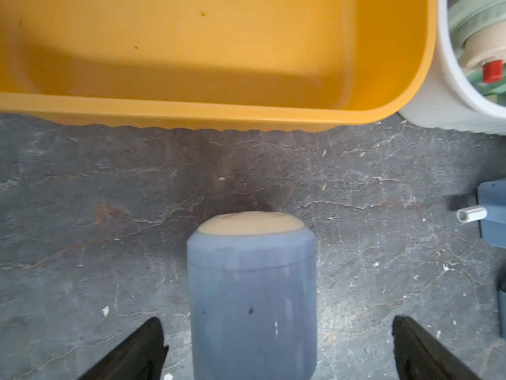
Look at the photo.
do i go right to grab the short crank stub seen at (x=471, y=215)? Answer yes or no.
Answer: Yes
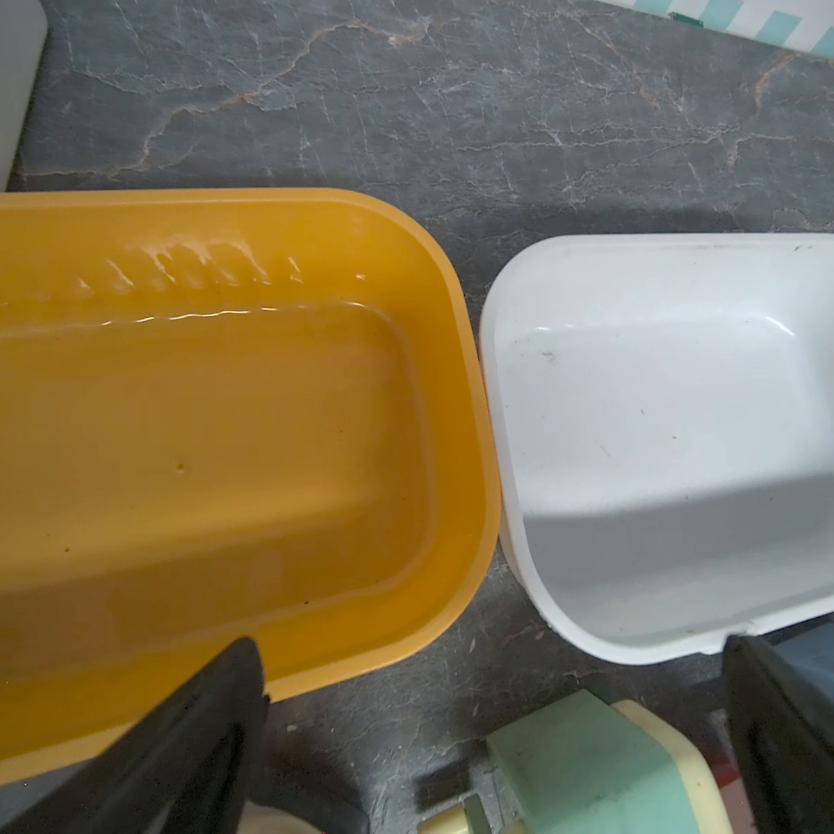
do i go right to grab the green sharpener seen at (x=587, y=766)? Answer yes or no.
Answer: Yes
